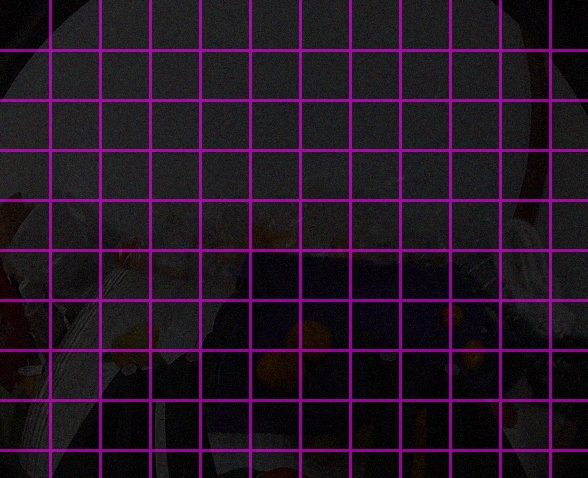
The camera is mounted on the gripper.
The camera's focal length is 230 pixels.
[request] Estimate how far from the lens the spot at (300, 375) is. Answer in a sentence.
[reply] In this image, the depth of the spot at (300, 375) is roughly 161 mm.
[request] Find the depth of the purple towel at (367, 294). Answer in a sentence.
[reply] Relative to the camera, the purple towel at (367, 294) sits at a depth of 290 mm.
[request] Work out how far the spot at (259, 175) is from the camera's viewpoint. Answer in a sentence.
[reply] Along the camera's viewing axis, the spot at (259, 175) is 351 mm out.
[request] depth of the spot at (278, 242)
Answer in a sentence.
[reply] The distance between the camera and the spot at (278, 242) comes out to 312 mm.
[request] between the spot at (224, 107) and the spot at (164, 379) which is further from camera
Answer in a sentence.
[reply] Of the pair the spot at (224, 107) and the spot at (164, 379), the one farther out is the spot at (224, 107).
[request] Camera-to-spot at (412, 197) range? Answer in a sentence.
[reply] Seen from the camera, the spot at (412, 197) lies at a depth of 320 mm.
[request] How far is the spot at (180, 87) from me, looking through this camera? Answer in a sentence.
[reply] The scene depth at the spot at (180, 87) is 260 mm.
